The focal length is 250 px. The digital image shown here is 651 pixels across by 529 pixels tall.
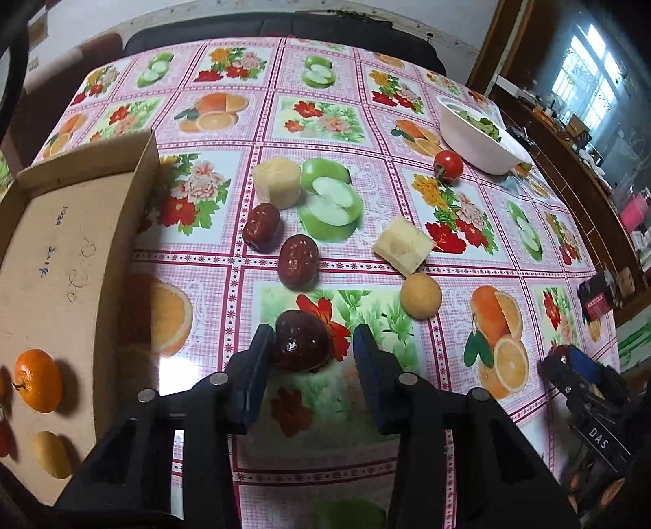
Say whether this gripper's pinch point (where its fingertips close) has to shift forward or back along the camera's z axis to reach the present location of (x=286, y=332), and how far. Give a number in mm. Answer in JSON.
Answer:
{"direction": "back", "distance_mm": 20}

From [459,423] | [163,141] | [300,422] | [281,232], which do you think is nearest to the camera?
[459,423]

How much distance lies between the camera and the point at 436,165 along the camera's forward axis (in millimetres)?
211

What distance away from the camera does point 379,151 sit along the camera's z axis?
0.223m

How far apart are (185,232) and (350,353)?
12.7 cm

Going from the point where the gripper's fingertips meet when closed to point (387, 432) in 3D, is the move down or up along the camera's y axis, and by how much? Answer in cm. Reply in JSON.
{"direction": "down", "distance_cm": 1.7}

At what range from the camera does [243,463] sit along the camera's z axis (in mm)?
90

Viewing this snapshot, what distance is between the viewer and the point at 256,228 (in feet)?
0.465

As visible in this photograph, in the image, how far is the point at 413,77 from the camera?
0.320 m

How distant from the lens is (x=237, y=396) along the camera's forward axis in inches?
2.78

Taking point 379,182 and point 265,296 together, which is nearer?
point 265,296

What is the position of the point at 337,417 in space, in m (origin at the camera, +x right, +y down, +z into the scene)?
(0.013, 0.076, 0.110)

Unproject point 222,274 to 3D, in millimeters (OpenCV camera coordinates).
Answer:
(-53, 4, 140)

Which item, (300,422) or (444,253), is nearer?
(300,422)

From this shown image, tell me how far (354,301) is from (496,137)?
317 mm

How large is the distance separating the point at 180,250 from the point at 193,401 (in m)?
0.106

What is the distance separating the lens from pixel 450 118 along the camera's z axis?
0.735 feet

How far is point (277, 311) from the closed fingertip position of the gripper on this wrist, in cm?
2.2

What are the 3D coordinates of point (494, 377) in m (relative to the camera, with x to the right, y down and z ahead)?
(0.127, 0.077, 0.128)

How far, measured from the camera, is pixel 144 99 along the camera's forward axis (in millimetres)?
216

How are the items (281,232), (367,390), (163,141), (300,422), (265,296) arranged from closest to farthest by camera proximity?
1. (367,390)
2. (300,422)
3. (265,296)
4. (281,232)
5. (163,141)

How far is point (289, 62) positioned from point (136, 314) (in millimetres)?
361

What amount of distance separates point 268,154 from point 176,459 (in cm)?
22.7

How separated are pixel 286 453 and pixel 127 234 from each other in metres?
0.149

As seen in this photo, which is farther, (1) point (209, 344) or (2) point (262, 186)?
(2) point (262, 186)

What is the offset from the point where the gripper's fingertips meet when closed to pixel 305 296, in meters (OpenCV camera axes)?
(-0.004, -0.018, 0.011)

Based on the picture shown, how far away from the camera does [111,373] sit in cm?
8.5
